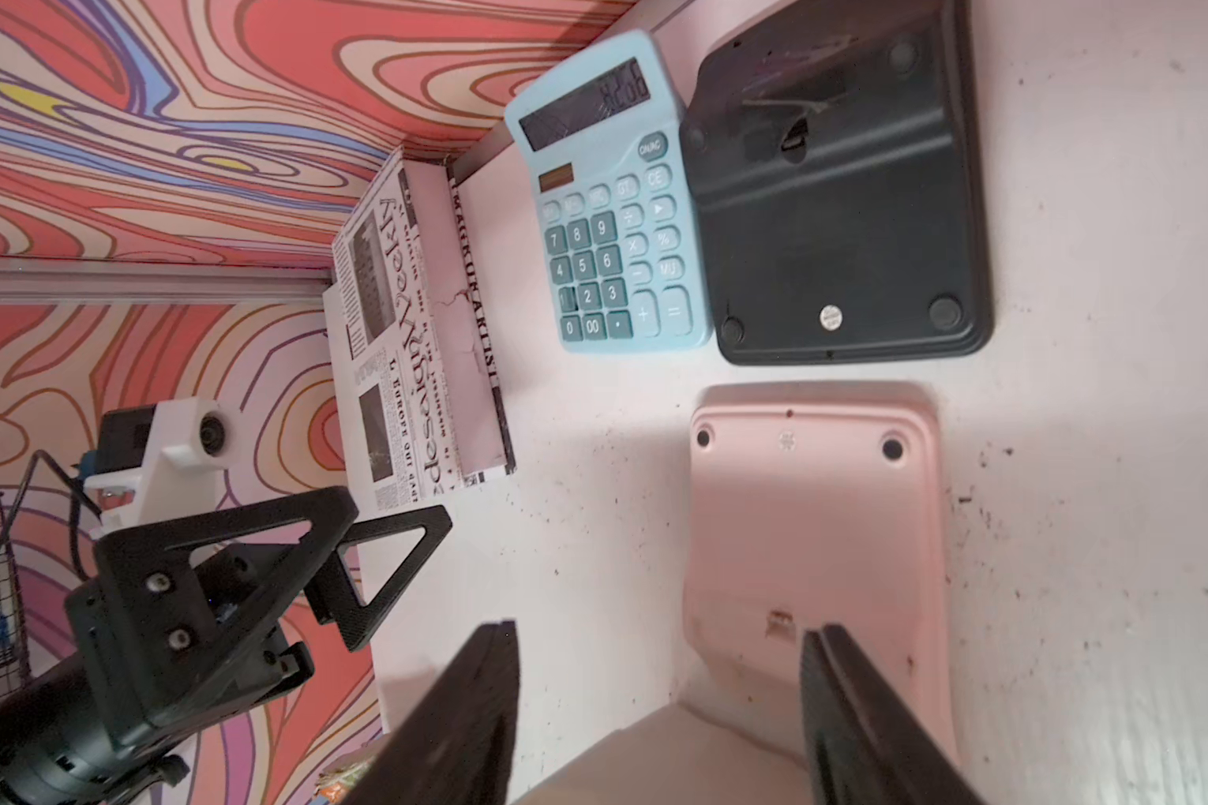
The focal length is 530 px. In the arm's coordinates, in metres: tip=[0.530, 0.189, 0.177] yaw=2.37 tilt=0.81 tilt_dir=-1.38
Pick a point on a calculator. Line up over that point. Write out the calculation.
Calculator: at (592, 123)
Spot straight below the gripper: (919, 483)
Error right in the image ≈ -0.164 m
Error up in the image ≈ 0.160 m
Image right, in the arm's axes = (cos(yaw), sin(yaw)) = (cos(2.37), sin(2.37)) = (-0.717, 0.697)
Image up, in the arm's axes = (-sin(yaw), cos(yaw)) = (-0.697, -0.717)
Move = error right * image right + error up * image up = -0.164 * (-0.717, 0.697) + 0.160 * (-0.697, -0.717) = (0.006, -0.229) m
New position = tip + move = (0.530, 0.189) + (0.006, -0.229) = (0.536, -0.040) m
Distance to move = sqrt(0.006^2 + (-0.229)^2) = 0.229 m
Lined up before moving (within 0.02 m)? 0.229 >= 0.02, so no
